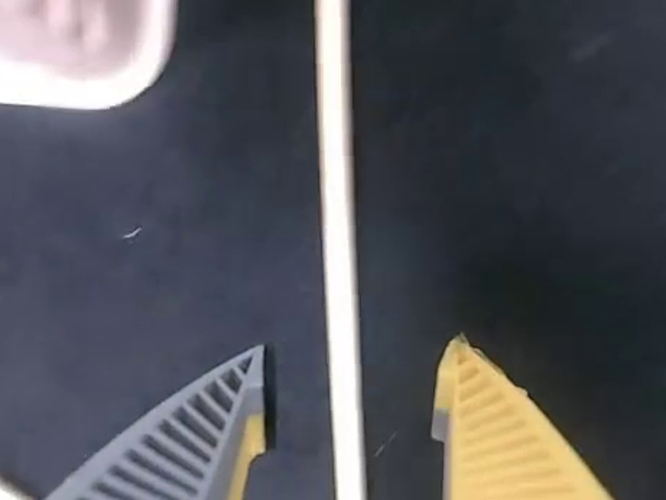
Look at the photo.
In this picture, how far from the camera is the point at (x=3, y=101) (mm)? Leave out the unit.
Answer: 172
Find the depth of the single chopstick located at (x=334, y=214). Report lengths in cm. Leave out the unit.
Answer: 16.5
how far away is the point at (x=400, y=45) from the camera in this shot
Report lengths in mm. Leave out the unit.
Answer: 159
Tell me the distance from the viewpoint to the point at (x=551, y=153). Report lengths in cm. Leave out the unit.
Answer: 15.8
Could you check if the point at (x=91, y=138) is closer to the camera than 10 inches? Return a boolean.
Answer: True
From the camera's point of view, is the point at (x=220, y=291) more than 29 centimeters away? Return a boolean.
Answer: False
